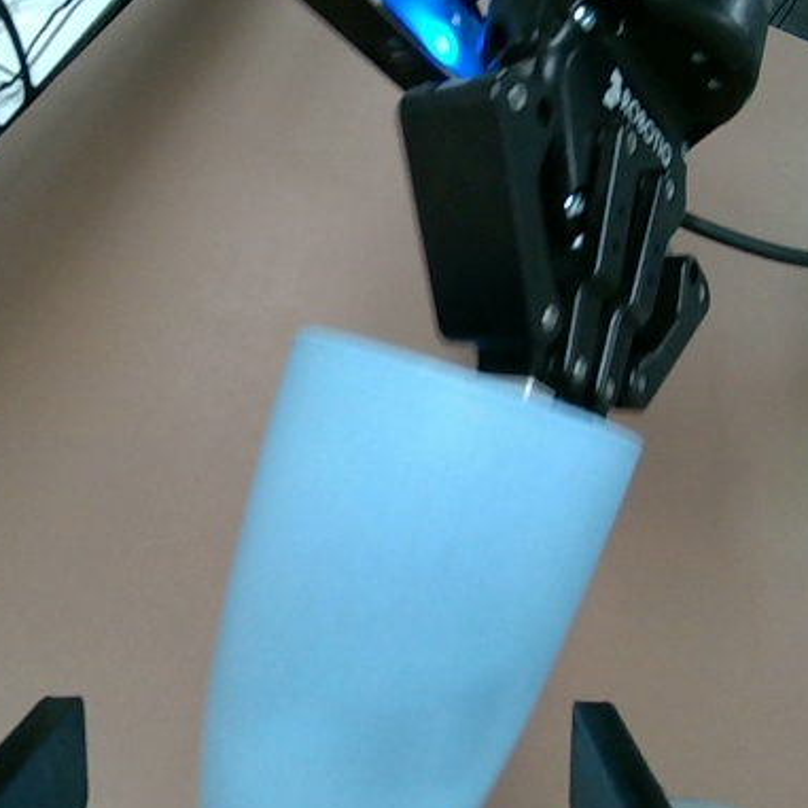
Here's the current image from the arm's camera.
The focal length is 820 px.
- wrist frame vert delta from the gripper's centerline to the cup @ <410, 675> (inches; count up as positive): 0.4
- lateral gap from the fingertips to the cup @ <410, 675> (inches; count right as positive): 0.6
